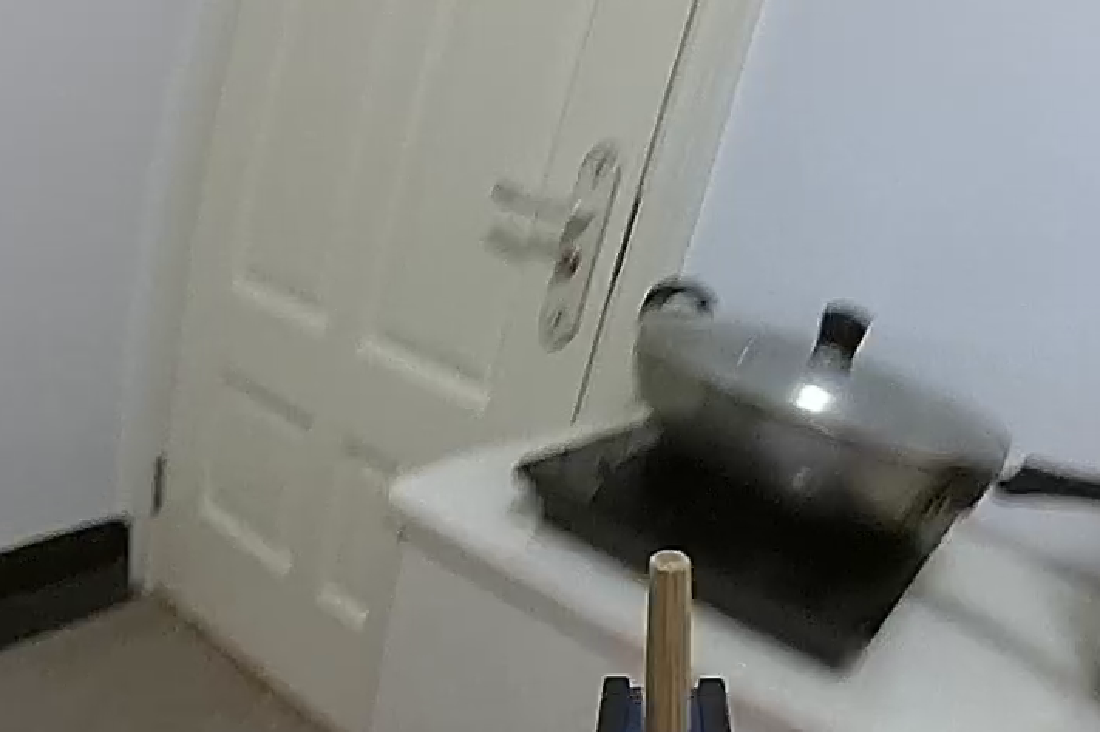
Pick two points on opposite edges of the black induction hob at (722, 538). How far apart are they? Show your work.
Physical size ≈ 28.0 cm
Endpoints: (532, 457), (890, 610)
Size in pixels = √((890 - 532)² + (610 - 457)²) = 389 px
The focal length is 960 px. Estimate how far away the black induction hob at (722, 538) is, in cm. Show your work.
Distance from the camera = focal length · physical size / size in pixels = 960 · 28.0 / 389 = 69.1 cm
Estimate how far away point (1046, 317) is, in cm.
90.3
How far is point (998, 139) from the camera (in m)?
0.89
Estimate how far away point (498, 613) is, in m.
0.64
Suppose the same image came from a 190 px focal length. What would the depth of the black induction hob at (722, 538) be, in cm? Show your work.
Distance from the camera = focal length · physical size / size in pixels = 190 · 28.0 / 389 = 13.7 cm
